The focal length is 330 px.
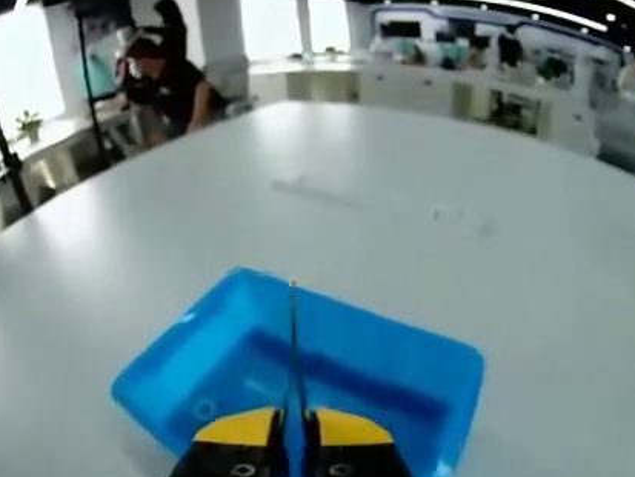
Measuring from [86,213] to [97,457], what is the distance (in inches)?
17.18

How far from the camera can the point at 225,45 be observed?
3.23 m

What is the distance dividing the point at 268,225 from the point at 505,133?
697mm

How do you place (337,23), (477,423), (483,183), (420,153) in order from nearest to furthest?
(477,423)
(483,183)
(420,153)
(337,23)

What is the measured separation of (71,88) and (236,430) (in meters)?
4.24

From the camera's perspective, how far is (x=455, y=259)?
0.998 ft

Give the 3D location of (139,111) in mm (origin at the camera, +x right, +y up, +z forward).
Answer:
(-1179, 868, 1830)

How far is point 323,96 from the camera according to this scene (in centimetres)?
311.8

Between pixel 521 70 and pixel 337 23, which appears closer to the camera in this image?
pixel 521 70

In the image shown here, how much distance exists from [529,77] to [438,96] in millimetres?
2296

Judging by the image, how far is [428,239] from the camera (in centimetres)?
33.6

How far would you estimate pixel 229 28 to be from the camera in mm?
3183

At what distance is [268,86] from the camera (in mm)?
2865

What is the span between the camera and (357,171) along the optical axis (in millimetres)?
494

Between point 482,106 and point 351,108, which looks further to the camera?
point 482,106

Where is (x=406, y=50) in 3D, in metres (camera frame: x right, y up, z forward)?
(1.362, 2.785, 4.122)

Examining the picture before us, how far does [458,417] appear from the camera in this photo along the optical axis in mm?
127
